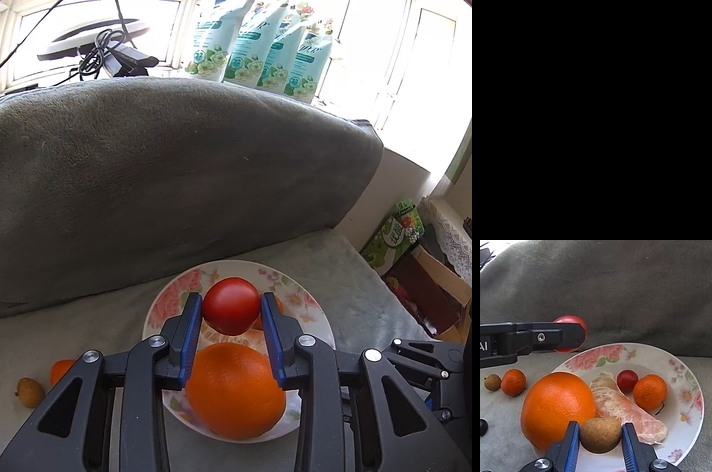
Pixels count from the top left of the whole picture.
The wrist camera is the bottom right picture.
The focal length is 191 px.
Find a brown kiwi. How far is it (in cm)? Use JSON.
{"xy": [601, 435], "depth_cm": 11.4}
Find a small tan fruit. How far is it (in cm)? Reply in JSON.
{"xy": [492, 382], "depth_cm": 27.3}
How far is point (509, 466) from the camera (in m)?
0.18
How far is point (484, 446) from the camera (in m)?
0.21
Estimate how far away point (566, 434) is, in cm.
10.5
